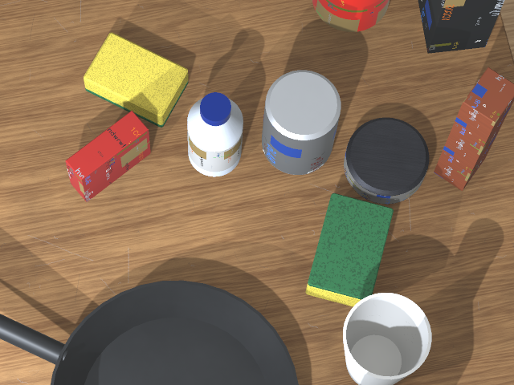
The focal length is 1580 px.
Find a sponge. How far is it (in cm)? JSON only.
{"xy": [349, 250], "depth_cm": 156.7}
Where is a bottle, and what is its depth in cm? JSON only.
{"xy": [214, 135], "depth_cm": 153.7}
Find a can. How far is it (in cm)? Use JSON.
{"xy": [300, 122], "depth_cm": 153.4}
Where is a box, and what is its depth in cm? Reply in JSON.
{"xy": [475, 128], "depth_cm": 148.5}
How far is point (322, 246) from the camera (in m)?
1.57
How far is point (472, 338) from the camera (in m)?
1.58
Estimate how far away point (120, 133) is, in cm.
156.6
